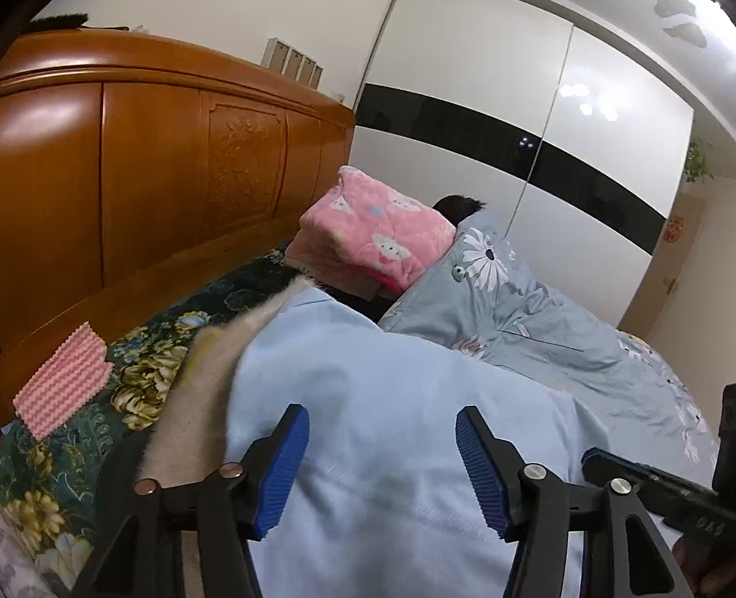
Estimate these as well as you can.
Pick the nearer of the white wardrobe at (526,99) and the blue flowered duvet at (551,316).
It's the blue flowered duvet.
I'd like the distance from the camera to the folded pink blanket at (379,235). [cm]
I'd say 57.4 cm.
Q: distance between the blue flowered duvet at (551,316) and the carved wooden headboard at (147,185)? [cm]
Approximately 106.2 cm.
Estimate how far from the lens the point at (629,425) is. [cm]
56.8 cm from the camera.
